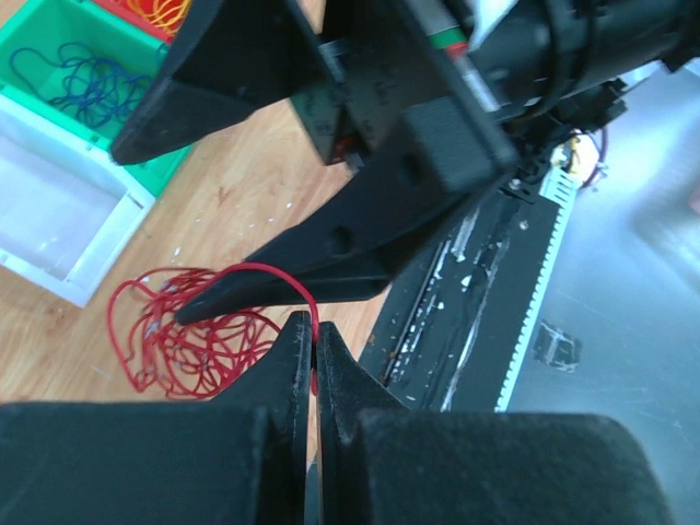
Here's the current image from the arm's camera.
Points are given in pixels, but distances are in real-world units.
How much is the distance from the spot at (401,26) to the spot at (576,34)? About 2.8 inches.
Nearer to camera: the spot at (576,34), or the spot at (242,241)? The nearer one is the spot at (576,34).
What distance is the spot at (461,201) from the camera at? That's 4.4 inches.
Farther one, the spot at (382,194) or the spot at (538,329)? The spot at (538,329) is more distant.
